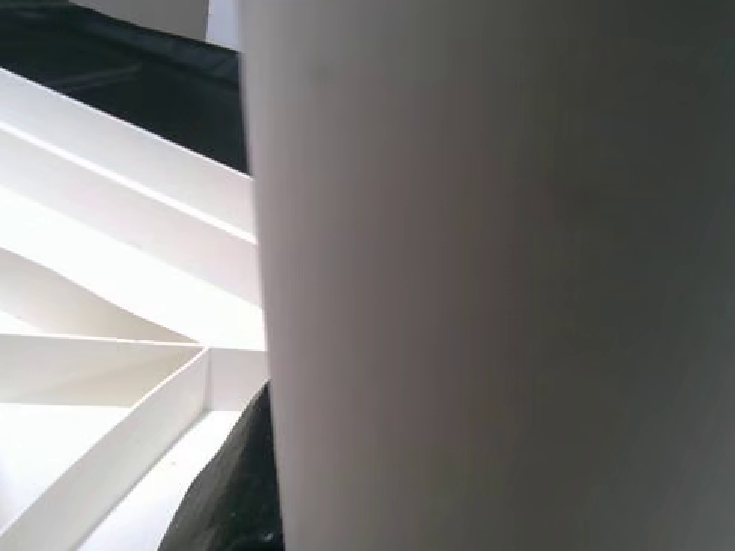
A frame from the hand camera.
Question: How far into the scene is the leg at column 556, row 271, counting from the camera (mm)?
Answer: approximately 49 mm

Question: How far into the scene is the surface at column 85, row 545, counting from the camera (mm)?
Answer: approximately 179 mm

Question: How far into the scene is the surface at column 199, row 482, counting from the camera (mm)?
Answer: approximately 78 mm

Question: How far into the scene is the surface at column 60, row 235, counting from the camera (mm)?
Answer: approximately 284 mm

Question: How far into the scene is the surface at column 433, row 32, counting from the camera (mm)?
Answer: approximately 48 mm

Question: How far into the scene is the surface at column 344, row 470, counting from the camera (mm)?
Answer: approximately 62 mm

